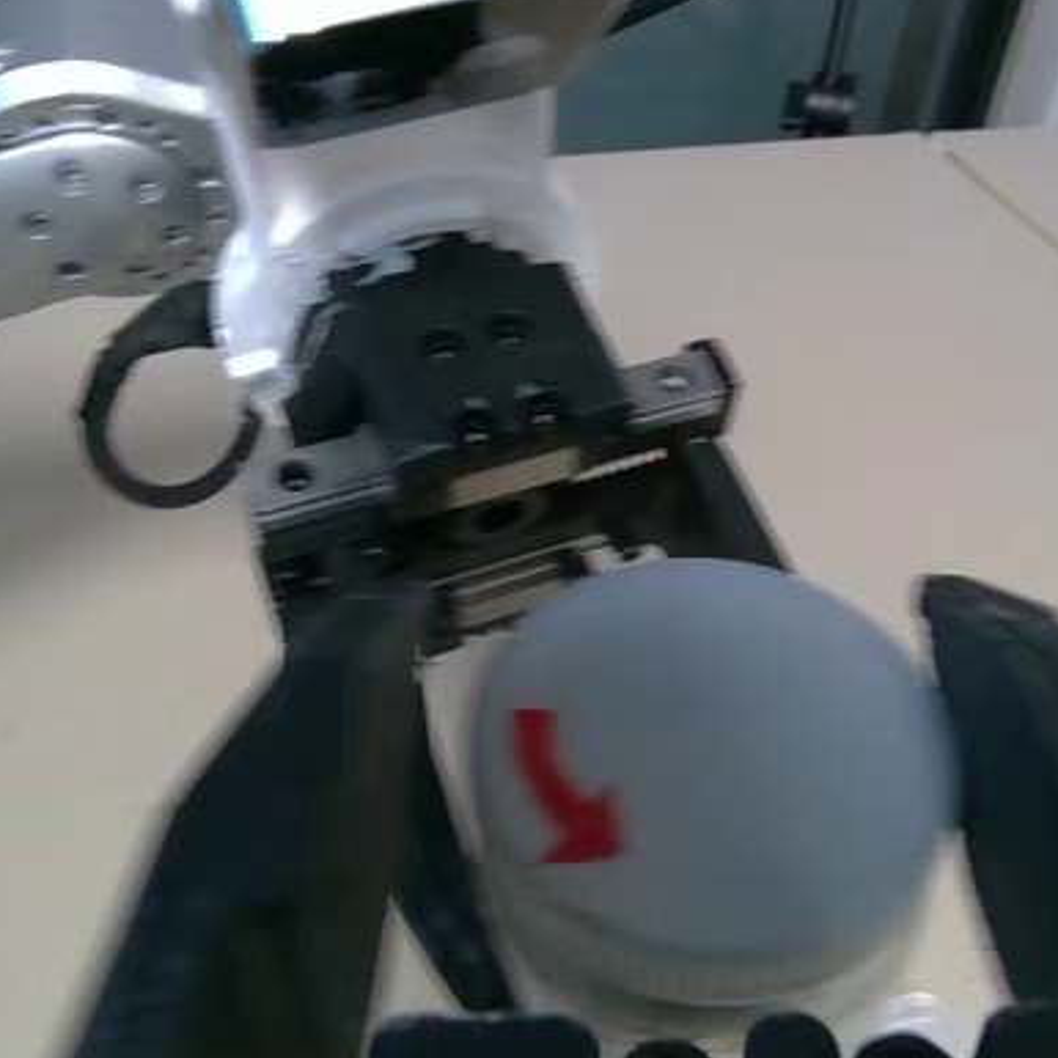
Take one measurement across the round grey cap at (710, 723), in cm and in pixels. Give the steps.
True size ≈ 4.9 cm
Opposite edges: (710, 559), (710, 1007)
Apparent size = 1007 - 559 = 448 px
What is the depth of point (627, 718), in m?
0.112
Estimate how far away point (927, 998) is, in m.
0.297
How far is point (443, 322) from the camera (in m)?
0.159
